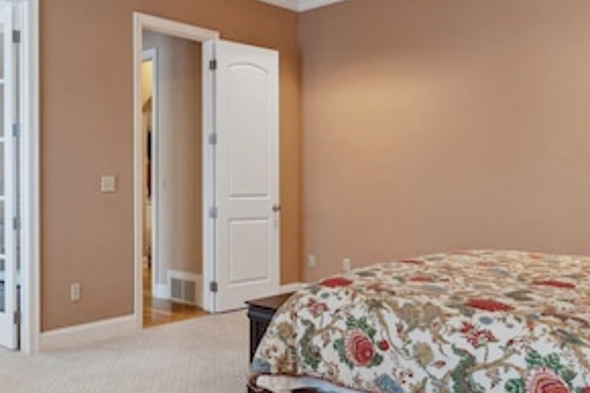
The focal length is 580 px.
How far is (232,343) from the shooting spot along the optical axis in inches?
165

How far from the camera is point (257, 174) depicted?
5.43 metres

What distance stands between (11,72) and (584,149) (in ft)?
13.3

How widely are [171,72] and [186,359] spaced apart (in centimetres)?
315

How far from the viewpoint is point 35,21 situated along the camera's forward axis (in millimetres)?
3610

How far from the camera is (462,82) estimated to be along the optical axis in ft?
16.8

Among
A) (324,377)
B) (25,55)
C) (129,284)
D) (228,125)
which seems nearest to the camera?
(324,377)

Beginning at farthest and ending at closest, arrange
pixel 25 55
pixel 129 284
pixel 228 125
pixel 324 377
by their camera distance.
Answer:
pixel 228 125 → pixel 129 284 → pixel 25 55 → pixel 324 377

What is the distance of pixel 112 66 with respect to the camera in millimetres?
4148

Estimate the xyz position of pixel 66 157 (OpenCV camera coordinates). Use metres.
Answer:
(-1.61, -0.27, 3.84)

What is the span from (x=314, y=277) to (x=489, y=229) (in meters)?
1.73

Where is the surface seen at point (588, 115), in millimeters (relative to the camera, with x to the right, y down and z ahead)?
(1981, -575, 4621)

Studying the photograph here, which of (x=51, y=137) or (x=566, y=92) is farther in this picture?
(x=566, y=92)

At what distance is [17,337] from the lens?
11.9ft

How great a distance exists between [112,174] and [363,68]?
2.63 m

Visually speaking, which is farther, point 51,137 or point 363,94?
point 363,94

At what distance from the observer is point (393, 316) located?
7.42ft

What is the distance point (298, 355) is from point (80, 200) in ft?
7.28

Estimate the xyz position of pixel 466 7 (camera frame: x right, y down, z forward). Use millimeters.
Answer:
(1317, -1527, 5079)

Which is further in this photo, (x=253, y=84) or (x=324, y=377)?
(x=253, y=84)

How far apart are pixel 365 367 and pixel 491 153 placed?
3.14m

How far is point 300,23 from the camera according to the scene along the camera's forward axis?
19.9 ft

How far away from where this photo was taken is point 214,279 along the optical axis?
200 inches
